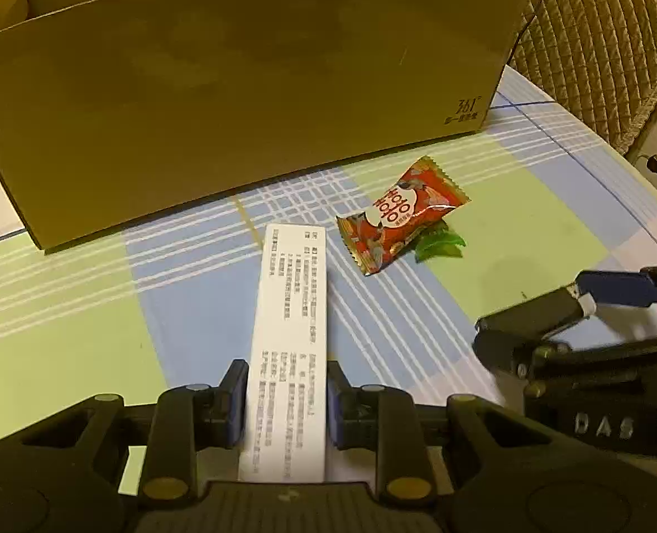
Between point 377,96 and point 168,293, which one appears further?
point 377,96

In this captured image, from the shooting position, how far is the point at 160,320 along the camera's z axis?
0.19 metres

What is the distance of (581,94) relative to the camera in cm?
69.3

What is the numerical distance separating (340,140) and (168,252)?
124 mm

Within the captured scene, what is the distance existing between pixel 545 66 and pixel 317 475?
93.0cm

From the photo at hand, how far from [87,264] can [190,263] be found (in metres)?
0.06

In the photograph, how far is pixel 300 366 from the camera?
0.13 metres

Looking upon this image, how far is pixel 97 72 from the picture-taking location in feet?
0.46

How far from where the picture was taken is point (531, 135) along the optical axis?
341 mm

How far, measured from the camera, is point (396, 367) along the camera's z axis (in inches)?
7.37

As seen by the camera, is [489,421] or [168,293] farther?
[168,293]

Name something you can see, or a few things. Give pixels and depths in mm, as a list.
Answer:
- quilted chair (594,27): 603 mm
- long white carton (292,299): 149 mm
- open cardboard box (242,81): 184 mm

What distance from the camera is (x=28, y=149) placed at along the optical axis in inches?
5.83

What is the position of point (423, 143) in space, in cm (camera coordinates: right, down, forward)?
(7.3, -9.3, 30.1)

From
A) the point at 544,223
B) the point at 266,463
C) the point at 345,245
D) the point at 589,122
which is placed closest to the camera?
the point at 266,463

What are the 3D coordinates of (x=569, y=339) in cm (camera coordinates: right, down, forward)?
(13.9, 4.1, 20.8)

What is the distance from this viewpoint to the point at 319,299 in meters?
0.15
